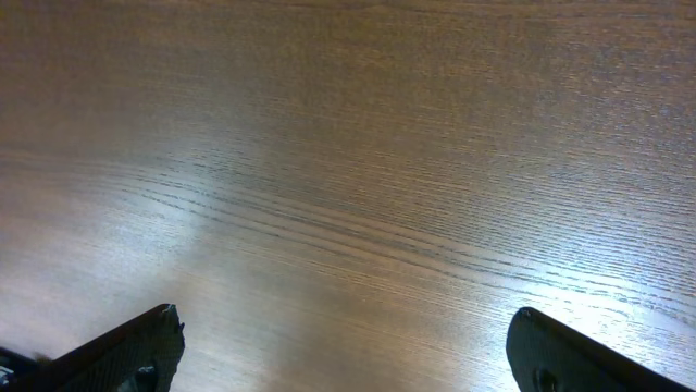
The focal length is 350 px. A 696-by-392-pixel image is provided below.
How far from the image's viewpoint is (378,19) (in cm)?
20.7

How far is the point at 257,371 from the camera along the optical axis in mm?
366

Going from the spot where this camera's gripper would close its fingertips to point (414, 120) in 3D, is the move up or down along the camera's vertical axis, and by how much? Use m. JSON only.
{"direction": "up", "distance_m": 0.082}

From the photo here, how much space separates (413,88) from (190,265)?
260mm

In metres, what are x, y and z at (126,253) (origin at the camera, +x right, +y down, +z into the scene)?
(-0.224, 0.060, 0.360)

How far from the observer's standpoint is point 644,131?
0.19m

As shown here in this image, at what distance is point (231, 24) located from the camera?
23.6 centimetres

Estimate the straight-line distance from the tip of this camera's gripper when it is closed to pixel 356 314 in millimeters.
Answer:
211

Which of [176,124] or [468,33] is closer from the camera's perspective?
[468,33]

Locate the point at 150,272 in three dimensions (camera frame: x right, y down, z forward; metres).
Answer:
(-0.199, 0.080, 0.359)

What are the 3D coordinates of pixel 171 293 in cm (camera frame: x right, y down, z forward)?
(-17.9, 10.2, 36.1)

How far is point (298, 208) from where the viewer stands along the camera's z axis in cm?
27.3

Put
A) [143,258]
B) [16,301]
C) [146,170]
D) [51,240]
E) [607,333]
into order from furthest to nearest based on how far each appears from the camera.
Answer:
[16,301] → [51,240] → [143,258] → [146,170] → [607,333]

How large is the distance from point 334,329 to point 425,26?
0.808ft

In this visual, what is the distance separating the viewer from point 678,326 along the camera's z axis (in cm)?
21.9

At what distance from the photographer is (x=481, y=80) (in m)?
0.20

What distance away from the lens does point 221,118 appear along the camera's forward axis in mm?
266

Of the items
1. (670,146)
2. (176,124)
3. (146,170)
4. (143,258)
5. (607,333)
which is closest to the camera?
(670,146)

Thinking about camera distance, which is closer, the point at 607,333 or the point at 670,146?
the point at 670,146

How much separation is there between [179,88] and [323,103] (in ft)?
0.38

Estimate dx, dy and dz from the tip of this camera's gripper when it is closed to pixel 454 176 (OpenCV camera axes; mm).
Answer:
(71, -46, 133)

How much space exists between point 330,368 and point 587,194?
10.15 inches

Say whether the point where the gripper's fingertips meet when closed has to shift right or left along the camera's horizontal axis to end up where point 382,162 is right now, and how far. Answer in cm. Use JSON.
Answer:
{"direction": "right", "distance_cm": 2.5}

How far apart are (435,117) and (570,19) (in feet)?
0.27

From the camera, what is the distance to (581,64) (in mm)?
185

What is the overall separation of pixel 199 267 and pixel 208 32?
207 millimetres

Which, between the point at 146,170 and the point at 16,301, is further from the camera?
the point at 16,301
